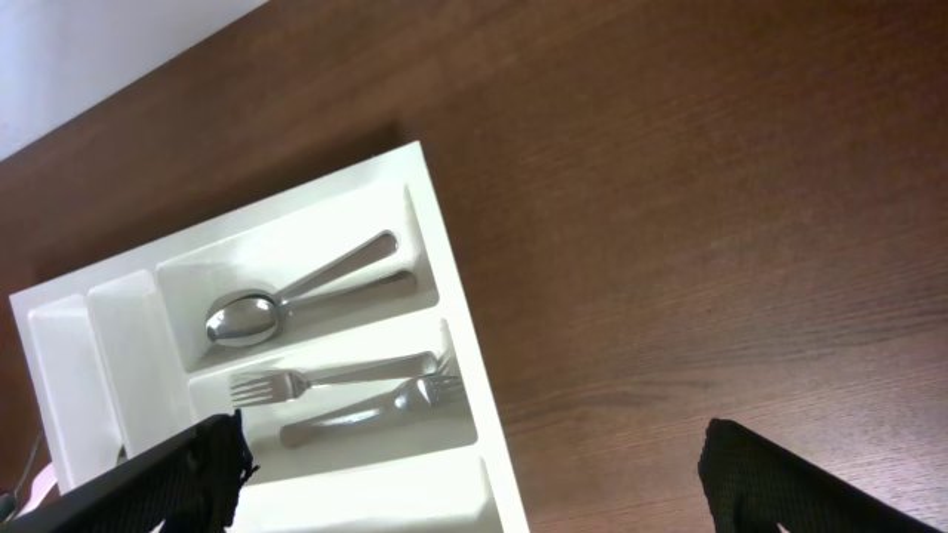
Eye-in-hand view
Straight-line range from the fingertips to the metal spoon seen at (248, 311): 0.38 m.
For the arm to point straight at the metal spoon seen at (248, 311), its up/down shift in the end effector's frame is 0.14 m down.
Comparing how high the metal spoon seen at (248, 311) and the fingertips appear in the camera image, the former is higher.
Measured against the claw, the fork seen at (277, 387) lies left.
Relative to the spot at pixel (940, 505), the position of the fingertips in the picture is higher.
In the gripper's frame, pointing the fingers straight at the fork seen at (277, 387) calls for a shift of 0.17 m left and 0.20 m down.
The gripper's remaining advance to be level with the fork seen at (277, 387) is 0.27 m.
